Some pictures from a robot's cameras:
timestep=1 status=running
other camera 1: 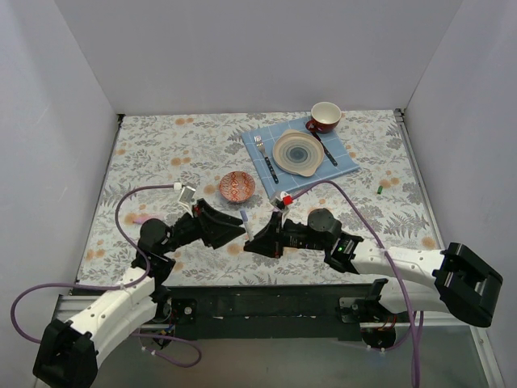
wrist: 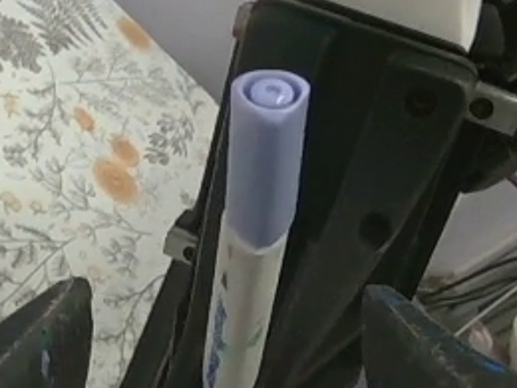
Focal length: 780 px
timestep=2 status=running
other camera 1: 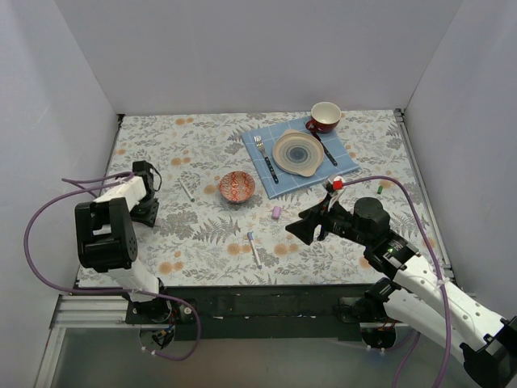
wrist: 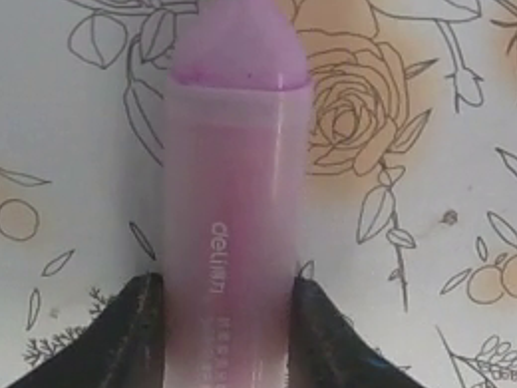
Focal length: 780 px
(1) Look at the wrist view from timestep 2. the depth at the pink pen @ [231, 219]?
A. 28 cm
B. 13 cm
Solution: B.
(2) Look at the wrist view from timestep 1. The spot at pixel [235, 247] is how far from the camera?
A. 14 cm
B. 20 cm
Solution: A.
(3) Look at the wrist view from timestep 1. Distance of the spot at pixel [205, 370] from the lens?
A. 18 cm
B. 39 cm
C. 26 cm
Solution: A.
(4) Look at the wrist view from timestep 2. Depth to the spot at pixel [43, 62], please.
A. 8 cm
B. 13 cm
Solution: B.
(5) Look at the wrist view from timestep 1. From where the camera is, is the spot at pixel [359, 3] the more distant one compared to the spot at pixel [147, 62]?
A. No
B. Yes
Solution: A.
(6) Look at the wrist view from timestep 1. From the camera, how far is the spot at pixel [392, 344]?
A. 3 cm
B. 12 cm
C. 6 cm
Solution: B.
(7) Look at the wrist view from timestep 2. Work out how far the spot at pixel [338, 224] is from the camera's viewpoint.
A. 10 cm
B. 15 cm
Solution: B.
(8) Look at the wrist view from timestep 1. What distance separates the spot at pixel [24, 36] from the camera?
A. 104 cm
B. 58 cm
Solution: B.
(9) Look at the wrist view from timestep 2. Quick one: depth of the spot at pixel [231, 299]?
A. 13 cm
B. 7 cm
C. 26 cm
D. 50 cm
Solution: A.
